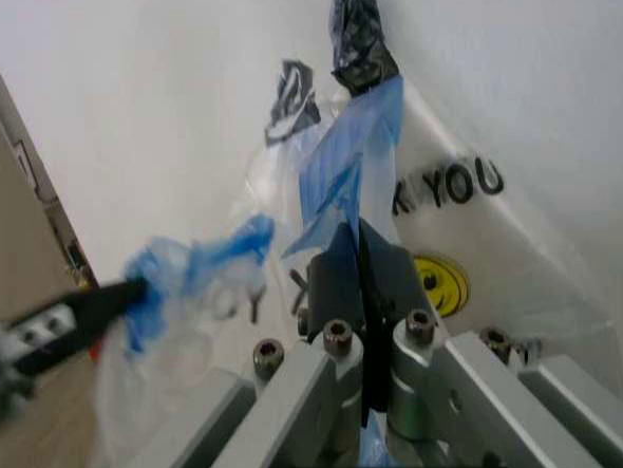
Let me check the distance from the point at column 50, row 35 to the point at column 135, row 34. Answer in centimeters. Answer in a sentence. The Euclidean distance from the point at column 50, row 35 to the point at column 135, row 34 measures 23.3 centimeters.
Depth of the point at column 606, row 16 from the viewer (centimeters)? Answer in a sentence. The range from the camera to the point at column 606, row 16 is 27.8 centimeters.
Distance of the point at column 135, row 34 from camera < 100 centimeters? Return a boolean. true
